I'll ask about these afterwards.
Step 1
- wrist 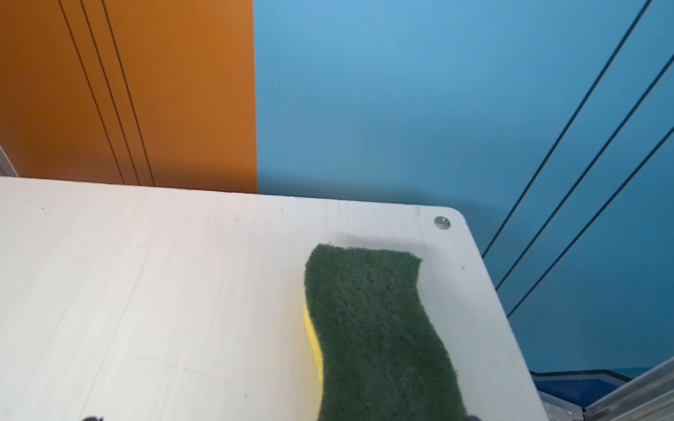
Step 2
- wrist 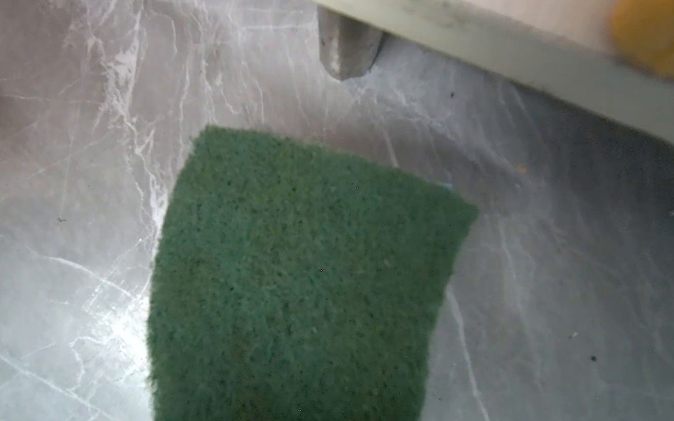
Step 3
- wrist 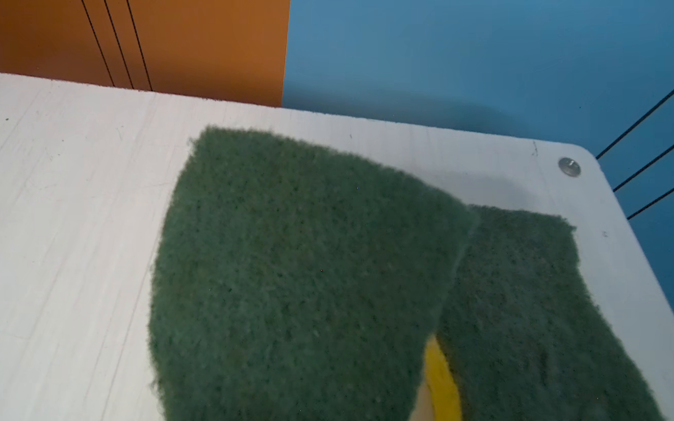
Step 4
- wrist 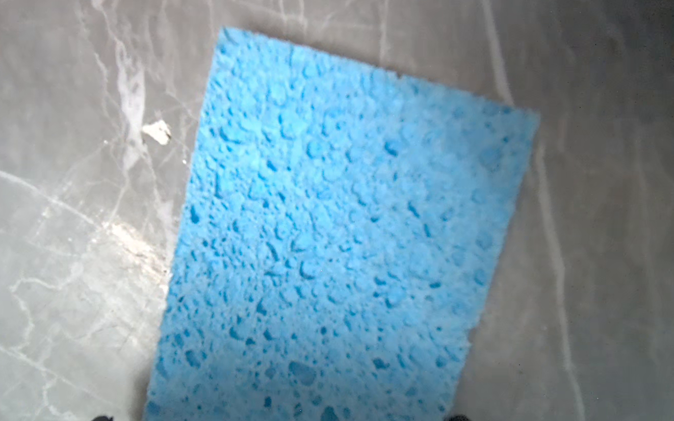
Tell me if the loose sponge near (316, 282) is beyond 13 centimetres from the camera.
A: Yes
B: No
B: No
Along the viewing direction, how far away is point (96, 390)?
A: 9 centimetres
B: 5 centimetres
A: 9 centimetres
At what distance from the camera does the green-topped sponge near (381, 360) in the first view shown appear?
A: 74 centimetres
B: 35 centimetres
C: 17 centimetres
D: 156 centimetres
C: 17 centimetres
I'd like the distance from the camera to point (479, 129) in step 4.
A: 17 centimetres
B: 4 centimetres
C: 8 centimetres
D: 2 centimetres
C: 8 centimetres
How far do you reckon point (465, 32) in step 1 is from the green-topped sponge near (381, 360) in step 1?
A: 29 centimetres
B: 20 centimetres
A: 29 centimetres
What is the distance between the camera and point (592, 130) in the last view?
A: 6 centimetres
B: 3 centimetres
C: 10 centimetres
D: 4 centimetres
C: 10 centimetres
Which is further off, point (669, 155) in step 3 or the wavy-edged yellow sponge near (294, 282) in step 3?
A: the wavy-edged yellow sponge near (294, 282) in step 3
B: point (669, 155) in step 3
B: point (669, 155) in step 3
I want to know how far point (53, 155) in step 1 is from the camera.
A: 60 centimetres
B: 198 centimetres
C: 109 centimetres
A: 60 centimetres
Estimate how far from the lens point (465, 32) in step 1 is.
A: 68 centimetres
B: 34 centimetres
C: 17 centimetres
B: 34 centimetres
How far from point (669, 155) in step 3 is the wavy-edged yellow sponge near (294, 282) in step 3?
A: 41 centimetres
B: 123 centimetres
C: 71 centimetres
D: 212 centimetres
A: 41 centimetres
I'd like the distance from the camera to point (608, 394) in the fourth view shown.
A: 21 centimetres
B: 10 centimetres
B: 10 centimetres
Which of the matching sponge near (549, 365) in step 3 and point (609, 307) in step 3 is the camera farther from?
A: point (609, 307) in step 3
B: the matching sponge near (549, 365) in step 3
A: point (609, 307) in step 3
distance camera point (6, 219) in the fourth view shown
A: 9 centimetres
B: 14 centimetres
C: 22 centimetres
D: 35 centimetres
A: 9 centimetres
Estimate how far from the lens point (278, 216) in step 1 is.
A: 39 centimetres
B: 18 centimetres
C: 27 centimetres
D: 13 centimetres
C: 27 centimetres
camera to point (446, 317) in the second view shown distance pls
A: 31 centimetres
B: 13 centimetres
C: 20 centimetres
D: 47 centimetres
B: 13 centimetres
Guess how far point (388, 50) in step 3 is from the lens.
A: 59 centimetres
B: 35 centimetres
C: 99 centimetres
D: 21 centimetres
B: 35 centimetres
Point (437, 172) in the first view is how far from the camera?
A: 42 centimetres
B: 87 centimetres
A: 42 centimetres
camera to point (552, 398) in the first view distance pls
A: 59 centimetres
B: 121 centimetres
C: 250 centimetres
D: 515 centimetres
A: 59 centimetres
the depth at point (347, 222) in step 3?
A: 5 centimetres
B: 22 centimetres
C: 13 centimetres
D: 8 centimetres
D: 8 centimetres
